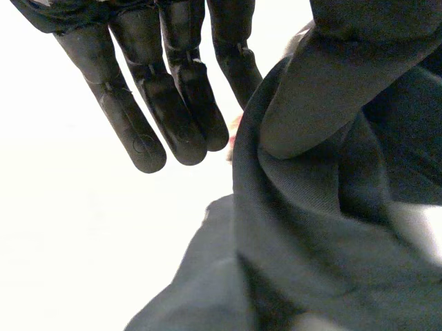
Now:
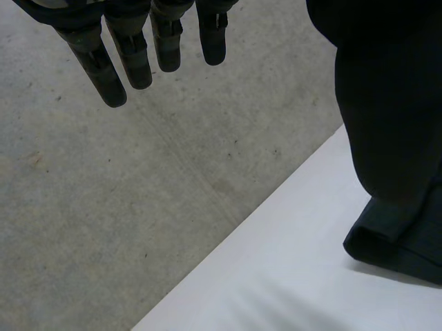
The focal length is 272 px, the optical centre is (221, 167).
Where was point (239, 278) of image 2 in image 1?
out of view
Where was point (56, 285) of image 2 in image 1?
out of view
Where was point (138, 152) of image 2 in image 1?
out of view
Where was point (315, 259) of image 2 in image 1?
out of view
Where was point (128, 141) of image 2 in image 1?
out of view
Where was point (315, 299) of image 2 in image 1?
out of view
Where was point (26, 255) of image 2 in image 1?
out of view
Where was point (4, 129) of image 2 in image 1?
out of view
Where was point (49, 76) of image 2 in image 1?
out of view
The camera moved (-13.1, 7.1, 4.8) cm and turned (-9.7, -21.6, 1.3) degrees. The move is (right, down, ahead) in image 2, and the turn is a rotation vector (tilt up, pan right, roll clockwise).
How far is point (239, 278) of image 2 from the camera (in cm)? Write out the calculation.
Same point in image 1: out of view, so can't triangulate
Depth ≈ 45.2 cm
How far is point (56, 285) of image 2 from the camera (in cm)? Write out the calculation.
Same point in image 1: out of view, so can't triangulate
Depth ≈ 55.0 cm
